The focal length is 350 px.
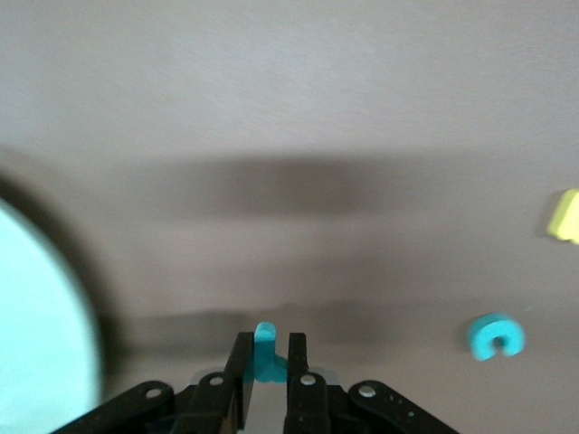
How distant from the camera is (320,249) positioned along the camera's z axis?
0.17 metres

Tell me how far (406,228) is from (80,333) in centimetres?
16.0

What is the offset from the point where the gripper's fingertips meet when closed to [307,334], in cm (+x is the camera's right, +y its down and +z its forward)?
(1.8, -0.2, 2.1)

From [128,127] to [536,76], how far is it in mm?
186

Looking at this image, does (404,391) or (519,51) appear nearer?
(519,51)

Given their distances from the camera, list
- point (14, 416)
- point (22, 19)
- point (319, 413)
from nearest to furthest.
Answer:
point (319, 413), point (22, 19), point (14, 416)

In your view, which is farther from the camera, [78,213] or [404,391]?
[404,391]

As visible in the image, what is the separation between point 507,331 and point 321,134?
13.8 cm

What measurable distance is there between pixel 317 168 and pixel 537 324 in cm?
14.3

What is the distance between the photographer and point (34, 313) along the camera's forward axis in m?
0.17

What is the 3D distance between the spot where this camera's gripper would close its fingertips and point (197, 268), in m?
0.06

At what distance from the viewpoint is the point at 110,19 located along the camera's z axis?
0.497ft

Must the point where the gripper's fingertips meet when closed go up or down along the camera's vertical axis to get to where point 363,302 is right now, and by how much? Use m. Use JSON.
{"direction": "up", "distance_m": 0.020}

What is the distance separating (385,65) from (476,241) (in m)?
0.10

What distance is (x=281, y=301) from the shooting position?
18.1cm

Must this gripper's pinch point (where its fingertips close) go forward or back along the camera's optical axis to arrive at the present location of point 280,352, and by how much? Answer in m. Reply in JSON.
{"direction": "forward", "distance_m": 0.024}

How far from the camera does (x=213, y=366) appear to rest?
19.0cm

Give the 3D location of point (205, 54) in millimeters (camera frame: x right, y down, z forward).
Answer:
(-38, -74, 154)

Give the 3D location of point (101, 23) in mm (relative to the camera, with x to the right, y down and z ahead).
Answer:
(-83, -86, 152)

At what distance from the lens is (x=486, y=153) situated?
0.16 meters

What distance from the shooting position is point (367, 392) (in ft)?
0.35

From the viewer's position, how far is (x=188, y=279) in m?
0.18

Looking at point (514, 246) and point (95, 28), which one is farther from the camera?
point (514, 246)

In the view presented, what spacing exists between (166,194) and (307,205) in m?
0.07

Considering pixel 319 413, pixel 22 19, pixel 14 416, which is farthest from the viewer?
pixel 14 416

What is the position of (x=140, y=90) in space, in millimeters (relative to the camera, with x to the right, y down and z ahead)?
(-69, -59, 158)

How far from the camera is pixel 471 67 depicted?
15.4 centimetres
